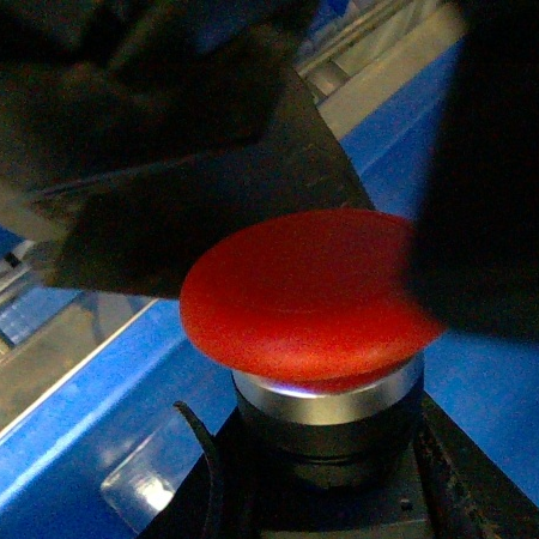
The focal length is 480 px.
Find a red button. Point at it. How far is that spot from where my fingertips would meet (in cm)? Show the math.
Where the fingertips would meet: pixel (339, 400), depth ~ 10.0 cm
Red button: pixel (297, 298), depth ~ 6.2 cm
Ahead = object depth - fingertip depth = 6.2 - 10.0 = -3.8 cm
Right of the fingertips ~ -0.8 cm
Down from the fingertips ~ -2.2 cm
Straight-line distance = sqrt(ahead**2 + right**2 + down**2) = sqrt((-3.8)**2 + (-0.8)**2 + (-2.2)**2) = 4.5 cm
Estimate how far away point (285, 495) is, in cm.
7.4
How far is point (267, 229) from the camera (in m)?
0.078
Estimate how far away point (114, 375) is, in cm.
15.4
